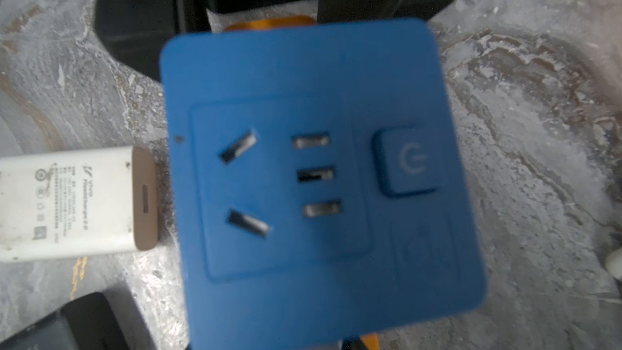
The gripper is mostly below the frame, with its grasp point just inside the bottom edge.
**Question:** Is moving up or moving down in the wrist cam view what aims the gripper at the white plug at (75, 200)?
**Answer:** up

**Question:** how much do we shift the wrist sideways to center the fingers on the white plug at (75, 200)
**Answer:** left 86 mm

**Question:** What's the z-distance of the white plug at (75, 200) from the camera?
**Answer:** approximately 111 mm

